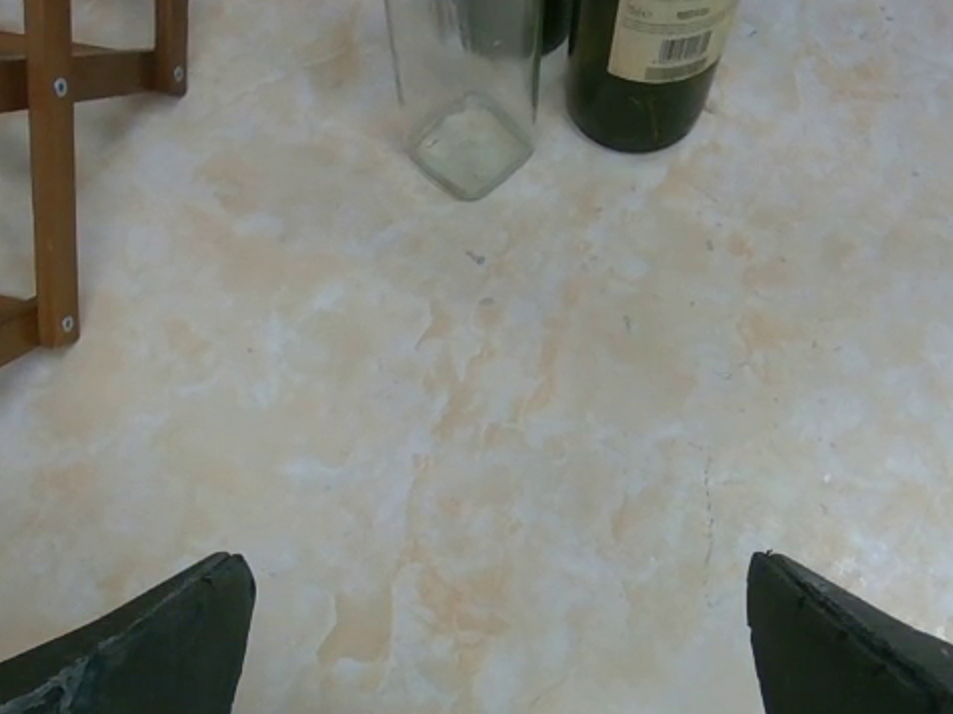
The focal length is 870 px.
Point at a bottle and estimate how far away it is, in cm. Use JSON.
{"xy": [647, 35], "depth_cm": 37.7}
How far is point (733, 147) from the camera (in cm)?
45.1
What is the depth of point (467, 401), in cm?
40.4
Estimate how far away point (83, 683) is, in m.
0.089
